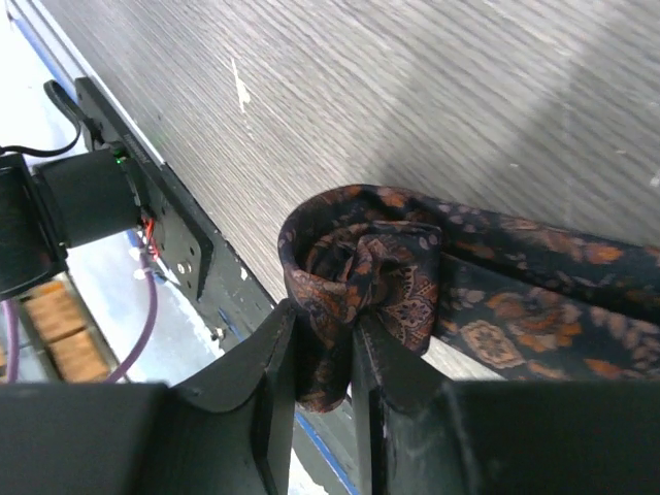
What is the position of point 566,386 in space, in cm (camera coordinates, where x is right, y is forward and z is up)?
(1.8, 3.3, -1.0)

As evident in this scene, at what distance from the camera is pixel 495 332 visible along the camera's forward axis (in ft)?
0.420

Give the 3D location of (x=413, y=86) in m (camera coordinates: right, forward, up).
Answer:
(0.025, 0.136, 0.049)

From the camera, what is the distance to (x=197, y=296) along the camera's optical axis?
326 mm

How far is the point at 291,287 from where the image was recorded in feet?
0.389

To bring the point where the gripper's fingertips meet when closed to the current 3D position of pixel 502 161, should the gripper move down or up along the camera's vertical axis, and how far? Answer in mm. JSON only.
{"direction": "up", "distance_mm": 44}

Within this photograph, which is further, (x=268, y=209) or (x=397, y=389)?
(x=268, y=209)

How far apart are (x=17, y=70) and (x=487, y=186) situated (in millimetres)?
610

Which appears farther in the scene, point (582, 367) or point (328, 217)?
point (328, 217)

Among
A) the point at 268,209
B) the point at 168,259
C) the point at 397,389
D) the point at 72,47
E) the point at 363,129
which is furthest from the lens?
the point at 72,47

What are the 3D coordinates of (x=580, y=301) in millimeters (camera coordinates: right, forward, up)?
(62, 110, -14)

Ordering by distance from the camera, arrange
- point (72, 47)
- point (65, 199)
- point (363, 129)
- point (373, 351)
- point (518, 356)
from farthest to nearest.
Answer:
point (72, 47), point (65, 199), point (363, 129), point (518, 356), point (373, 351)

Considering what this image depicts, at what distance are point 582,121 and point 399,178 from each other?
6.1 cm

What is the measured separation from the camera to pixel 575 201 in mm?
112

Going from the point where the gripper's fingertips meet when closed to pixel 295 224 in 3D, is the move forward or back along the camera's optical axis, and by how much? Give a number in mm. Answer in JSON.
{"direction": "back", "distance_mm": 18}

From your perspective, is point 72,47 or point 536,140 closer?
point 536,140

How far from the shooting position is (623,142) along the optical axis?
10.0cm

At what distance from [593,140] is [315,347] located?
3.31 inches

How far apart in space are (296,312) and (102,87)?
31.4cm

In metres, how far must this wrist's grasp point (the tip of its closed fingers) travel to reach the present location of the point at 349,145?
0.061

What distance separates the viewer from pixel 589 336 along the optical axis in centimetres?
10.9

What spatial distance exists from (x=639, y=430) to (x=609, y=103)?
0.298 feet

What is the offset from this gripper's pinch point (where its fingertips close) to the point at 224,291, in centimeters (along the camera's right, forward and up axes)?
(-6.9, 15.4, -1.0)

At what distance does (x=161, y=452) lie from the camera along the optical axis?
35mm

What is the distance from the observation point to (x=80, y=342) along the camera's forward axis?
325.0 centimetres

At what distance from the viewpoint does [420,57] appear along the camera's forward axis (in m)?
0.131

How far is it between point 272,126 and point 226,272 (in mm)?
125
